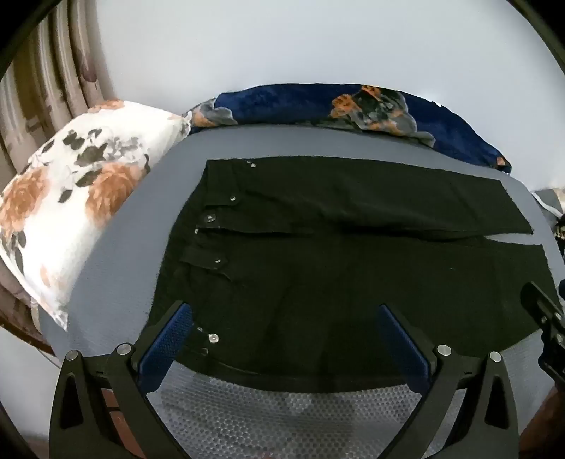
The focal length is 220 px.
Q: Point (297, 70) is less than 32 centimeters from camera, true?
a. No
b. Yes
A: a. No
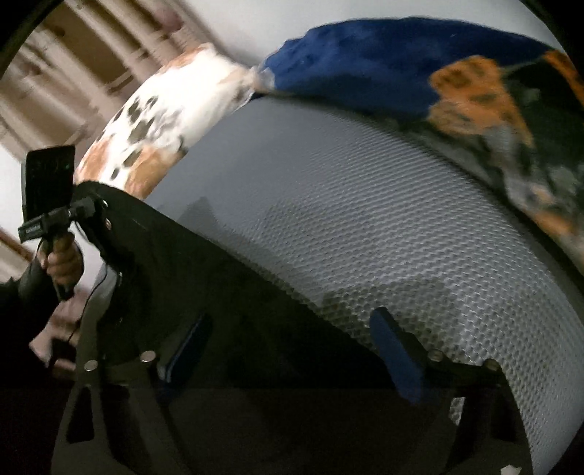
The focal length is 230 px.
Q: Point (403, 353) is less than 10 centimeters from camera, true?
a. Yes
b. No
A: a. Yes
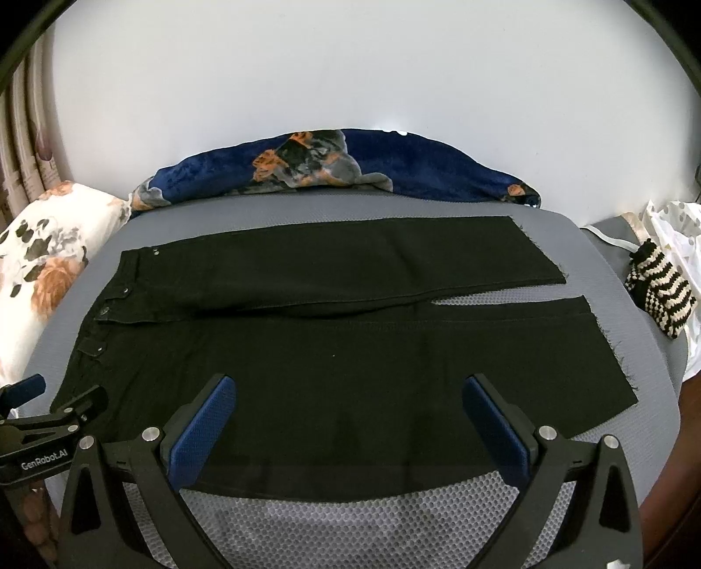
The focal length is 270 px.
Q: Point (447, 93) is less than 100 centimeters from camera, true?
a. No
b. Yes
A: b. Yes
